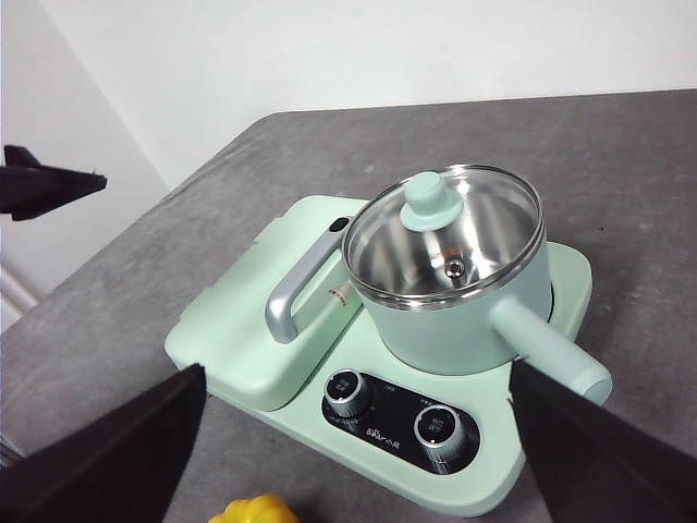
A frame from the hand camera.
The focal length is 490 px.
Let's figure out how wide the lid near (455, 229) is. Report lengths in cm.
~10.1 cm

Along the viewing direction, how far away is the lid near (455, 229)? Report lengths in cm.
~38.2 cm

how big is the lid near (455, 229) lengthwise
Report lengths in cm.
~15.3 cm

